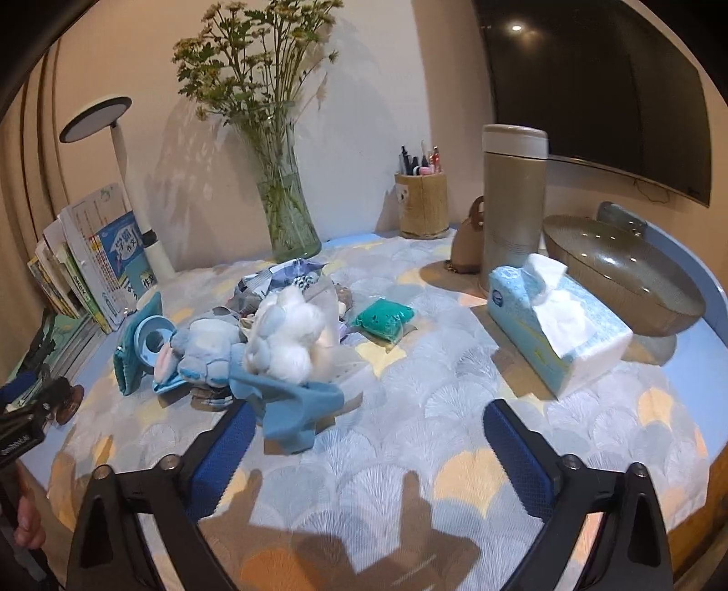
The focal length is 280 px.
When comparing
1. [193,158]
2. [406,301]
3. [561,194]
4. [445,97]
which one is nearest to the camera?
[406,301]

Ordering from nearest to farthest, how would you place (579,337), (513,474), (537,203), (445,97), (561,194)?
(513,474), (579,337), (537,203), (445,97), (561,194)

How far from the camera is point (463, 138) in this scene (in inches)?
16.68

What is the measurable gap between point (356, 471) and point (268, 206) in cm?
43.9

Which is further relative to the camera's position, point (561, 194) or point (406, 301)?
point (561, 194)

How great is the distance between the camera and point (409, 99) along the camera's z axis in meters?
0.38

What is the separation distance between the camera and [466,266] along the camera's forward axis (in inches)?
13.63

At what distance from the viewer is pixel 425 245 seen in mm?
434

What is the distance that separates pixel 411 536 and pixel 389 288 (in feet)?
0.91

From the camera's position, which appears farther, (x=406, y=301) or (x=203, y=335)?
(x=406, y=301)

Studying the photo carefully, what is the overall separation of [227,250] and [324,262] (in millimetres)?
268

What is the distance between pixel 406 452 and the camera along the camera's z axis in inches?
7.17

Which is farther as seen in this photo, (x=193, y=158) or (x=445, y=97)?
(x=193, y=158)

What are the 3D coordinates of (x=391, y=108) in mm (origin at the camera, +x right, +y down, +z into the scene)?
(45, -380, 394)

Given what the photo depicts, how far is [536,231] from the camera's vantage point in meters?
0.24

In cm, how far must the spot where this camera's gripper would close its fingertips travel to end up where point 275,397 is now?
8.1

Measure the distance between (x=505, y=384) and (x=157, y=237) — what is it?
731 millimetres

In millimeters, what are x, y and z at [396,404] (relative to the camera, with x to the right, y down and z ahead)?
(24, 66, 218)

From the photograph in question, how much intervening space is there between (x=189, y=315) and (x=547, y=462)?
0.47 m

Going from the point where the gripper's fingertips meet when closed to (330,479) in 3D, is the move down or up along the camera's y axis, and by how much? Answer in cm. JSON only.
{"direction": "down", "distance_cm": 7.4}

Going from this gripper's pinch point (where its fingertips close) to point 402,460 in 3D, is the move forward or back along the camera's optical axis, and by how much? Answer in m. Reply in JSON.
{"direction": "forward", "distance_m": 0.049}

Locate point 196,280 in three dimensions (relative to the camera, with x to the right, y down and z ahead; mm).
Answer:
(-337, -82, 479)

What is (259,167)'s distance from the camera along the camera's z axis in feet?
1.29

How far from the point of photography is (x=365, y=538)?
13.6 centimetres

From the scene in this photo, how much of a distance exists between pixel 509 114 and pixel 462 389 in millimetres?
425

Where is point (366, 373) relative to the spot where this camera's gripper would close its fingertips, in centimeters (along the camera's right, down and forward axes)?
(-0.1, 0.5, 9.4)

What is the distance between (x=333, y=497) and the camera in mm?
161
